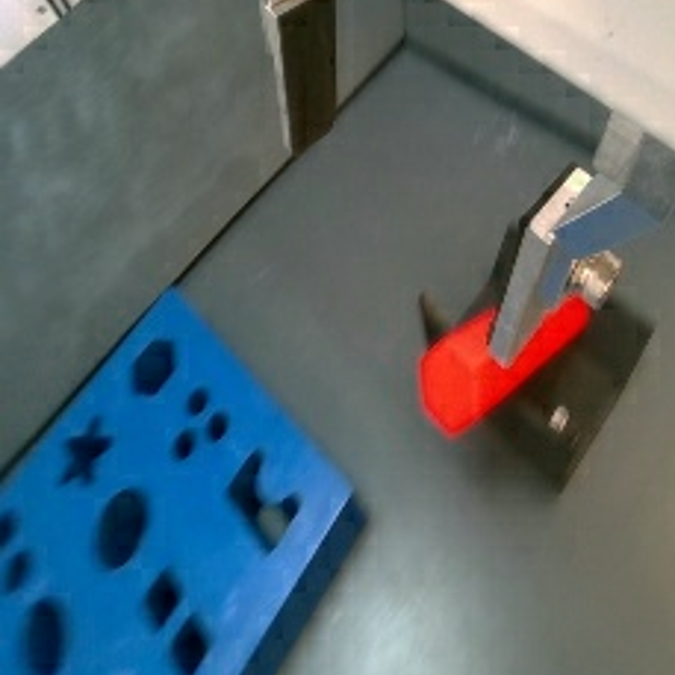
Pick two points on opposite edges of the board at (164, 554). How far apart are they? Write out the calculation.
Physical size: about 24.1 cm
Opposite edges: (37, 445), (283, 656)
Apparent size = sqrt((283 - 37)^2 + (656 - 445)^2) = 324 px
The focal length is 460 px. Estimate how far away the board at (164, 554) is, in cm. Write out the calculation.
Depth = focal length * physical size / apparent size = 460 * 24.1 / 324 = 34.2 cm
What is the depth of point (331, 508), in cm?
29.7
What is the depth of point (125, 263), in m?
0.46
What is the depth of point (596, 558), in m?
0.29
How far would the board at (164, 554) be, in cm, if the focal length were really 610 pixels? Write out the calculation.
Depth = focal length * physical size / apparent size = 610 * 24.1 / 324 = 45.4 cm
